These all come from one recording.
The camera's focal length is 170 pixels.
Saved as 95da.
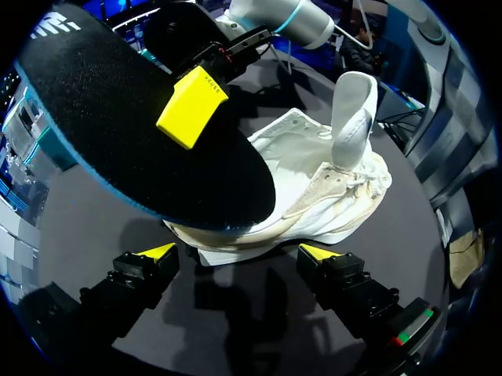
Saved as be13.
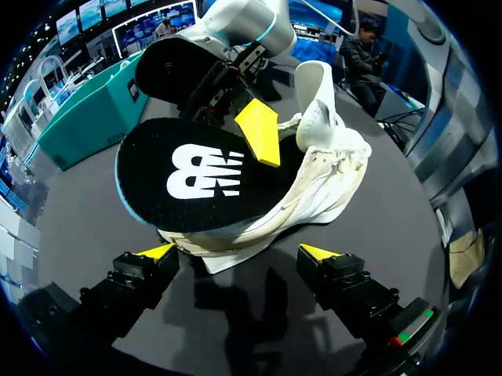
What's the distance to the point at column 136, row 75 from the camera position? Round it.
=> around 10 cm
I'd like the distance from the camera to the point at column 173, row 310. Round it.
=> around 14 cm
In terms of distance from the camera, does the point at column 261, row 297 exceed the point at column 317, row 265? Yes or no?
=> yes
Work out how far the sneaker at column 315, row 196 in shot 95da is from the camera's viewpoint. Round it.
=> around 11 cm
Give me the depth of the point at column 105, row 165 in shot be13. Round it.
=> around 25 cm
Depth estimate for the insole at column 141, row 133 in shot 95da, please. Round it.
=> around 5 cm
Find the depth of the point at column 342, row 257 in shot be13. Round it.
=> around 7 cm
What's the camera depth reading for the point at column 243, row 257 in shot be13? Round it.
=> around 16 cm
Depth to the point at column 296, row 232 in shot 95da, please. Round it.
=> around 12 cm
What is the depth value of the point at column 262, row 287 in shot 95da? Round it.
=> around 16 cm
